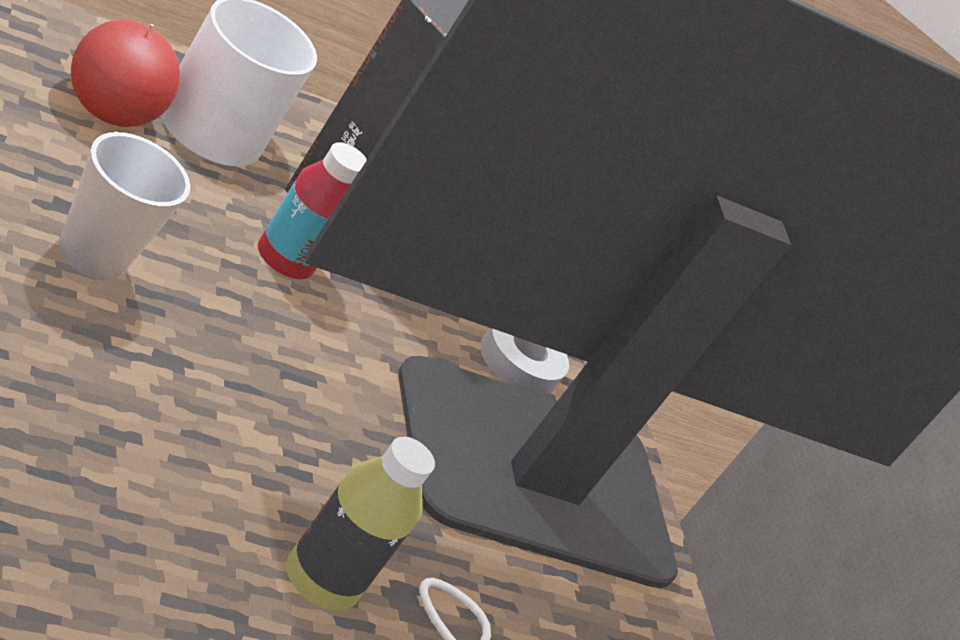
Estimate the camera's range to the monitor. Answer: Approximately 1.37 m.
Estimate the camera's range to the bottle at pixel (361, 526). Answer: Approximately 1.25 m.
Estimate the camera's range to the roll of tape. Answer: Approximately 1.57 m.
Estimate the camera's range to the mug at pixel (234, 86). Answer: Approximately 1.55 m.
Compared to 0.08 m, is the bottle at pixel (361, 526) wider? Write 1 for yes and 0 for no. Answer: 0
